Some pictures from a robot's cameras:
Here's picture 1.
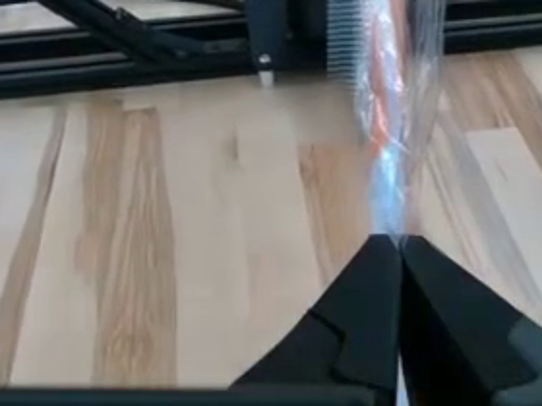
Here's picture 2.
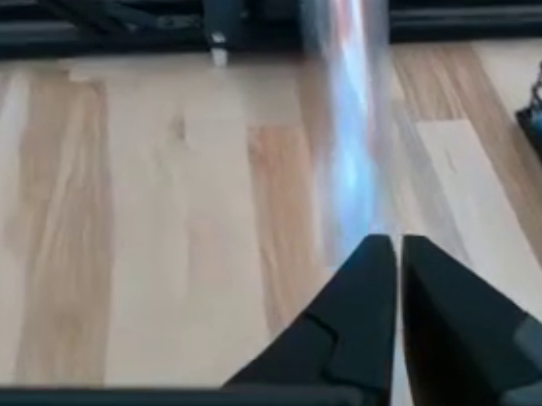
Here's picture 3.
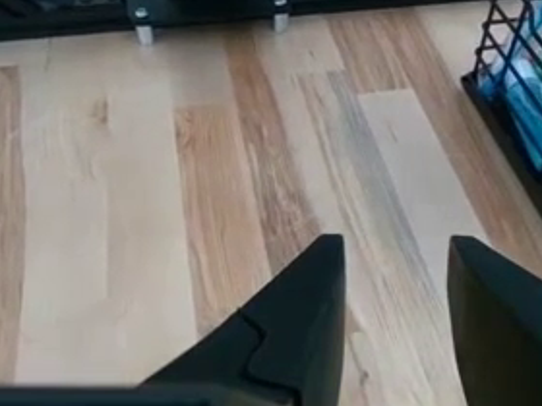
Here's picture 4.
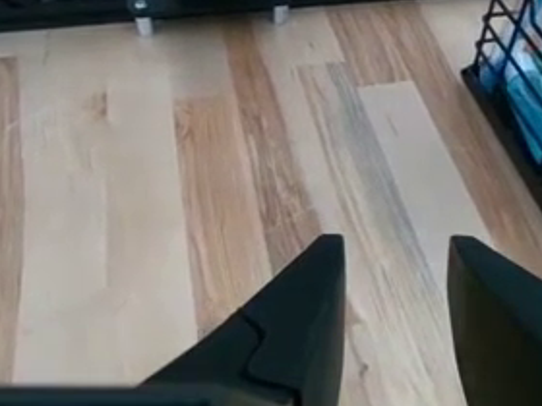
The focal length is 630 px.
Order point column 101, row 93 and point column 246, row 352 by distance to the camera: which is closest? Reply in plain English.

It looks like point column 246, row 352 is nearer.

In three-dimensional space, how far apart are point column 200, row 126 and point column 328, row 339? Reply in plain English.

About 358 millimeters apart.

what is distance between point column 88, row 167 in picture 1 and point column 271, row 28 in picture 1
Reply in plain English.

About 193 millimeters, straight-line.

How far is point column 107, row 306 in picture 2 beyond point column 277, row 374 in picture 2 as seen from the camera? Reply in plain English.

311 millimeters more distance.

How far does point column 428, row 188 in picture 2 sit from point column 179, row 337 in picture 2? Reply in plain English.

Roughly 195 millimeters in a straight line.

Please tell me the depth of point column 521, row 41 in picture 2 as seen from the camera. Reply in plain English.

Point column 521, row 41 in picture 2 sits about 551 millimeters away.

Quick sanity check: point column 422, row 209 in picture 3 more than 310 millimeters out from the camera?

yep

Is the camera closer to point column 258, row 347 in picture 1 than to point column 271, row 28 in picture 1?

yep

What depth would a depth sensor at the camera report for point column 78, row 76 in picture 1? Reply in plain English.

Looks like 535 millimeters.

